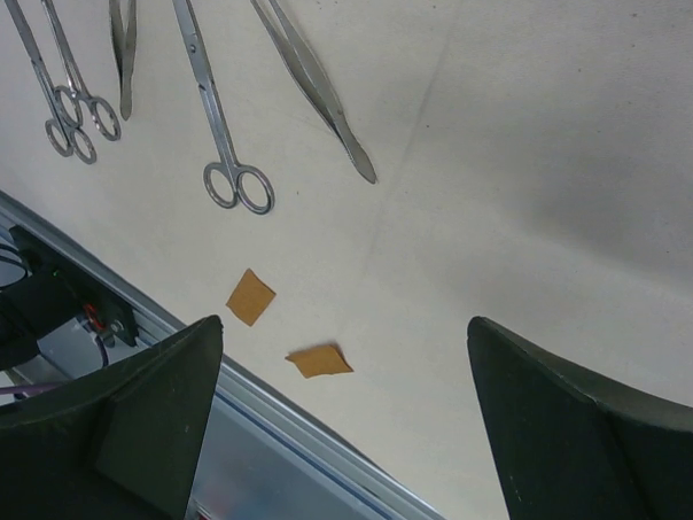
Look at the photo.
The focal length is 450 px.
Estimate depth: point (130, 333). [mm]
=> Approx. 479 mm
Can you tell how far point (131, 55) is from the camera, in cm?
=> Approx. 24.7 cm
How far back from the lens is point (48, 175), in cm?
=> Approx. 39.7 cm
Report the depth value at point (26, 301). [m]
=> Approx. 0.456 m
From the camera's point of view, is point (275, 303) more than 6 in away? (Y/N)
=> Y
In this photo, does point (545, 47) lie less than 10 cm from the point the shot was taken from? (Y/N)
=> N
